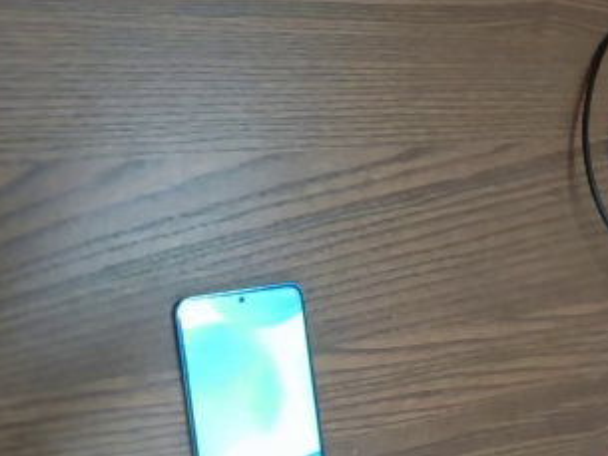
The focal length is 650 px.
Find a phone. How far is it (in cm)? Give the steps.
Location: (244, 327)
Edges: (193, 437), (317, 421)
Span in the image = √((317 − 193)² + (437 − 421)²) = 125 px
Real span ≈ 7.3 cm
Depth = focal length × real span / span in the image = 650 × 7.3 / 125 = 38.0 cm
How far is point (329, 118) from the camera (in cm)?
40.2
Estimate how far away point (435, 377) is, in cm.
42.3
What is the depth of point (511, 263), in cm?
44.7
